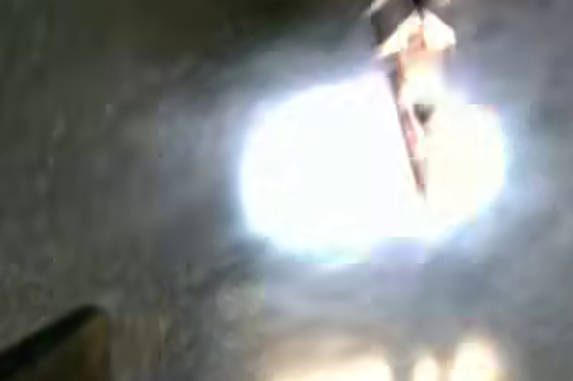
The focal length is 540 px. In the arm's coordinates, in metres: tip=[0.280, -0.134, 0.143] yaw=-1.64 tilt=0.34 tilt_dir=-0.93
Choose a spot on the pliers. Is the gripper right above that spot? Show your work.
Pliers: pixel (409, 37)
Going straight down, the gripper lands at: (298, 149)
Offset right in the image ≈ 0.046 m
Offset up in the image ≈ 0.044 m
Image right, in the arm's axes = (cos(yaw), sin(yaw)) = (cos(-1.64), sin(-1.64)) = (-0.069, -0.998)
Image up, in the arm's axes = (-sin(yaw), cos(yaw)) = (0.998, -0.069)
Move = offset right · image right + offset up · image up = 0.046 · (-0.069, -0.998) + 0.044 · (0.998, -0.069) = (0.041, -0.049) m
New position = tip + move = (0.280, -0.134) + (0.041, -0.049) = (0.321, -0.183) m
Distance to move = √(0.041² + (-0.049)²) = 0.064 m
Lined up (within 0.02 m)? 0.064 ≥ 0.02, so no
